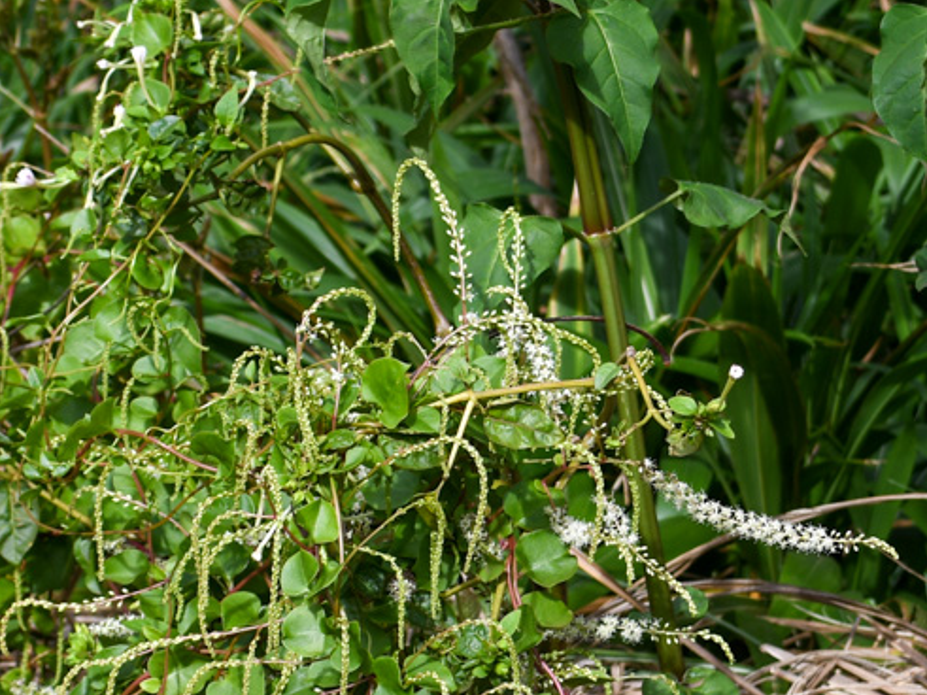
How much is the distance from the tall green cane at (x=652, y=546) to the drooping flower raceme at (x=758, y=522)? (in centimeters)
My estimate is 8.2 centimeters.
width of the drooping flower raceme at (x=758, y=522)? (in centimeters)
My estimate is 2.2 centimeters.
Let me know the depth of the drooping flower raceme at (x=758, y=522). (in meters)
The drooping flower raceme at (x=758, y=522) sits about 1.781 meters away.
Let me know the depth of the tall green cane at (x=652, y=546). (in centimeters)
Close to 179.5 centimeters.
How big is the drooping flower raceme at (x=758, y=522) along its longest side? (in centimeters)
It's 19.8 centimeters long.
